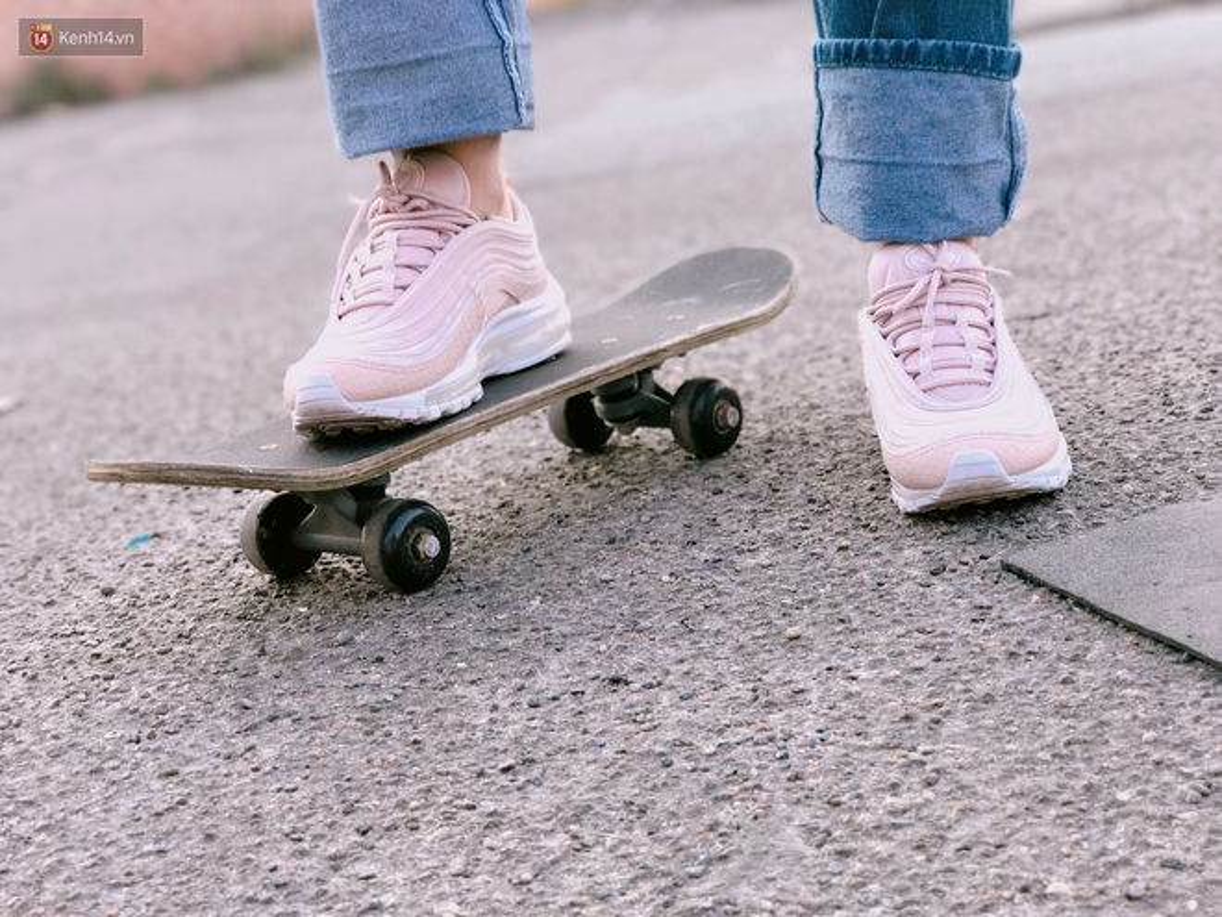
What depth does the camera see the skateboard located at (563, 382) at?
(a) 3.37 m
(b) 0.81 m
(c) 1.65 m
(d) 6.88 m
(c) 1.65 m
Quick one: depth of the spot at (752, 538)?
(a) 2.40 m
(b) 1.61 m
(b) 1.61 m
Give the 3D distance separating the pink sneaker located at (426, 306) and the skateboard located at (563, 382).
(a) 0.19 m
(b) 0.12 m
(b) 0.12 m
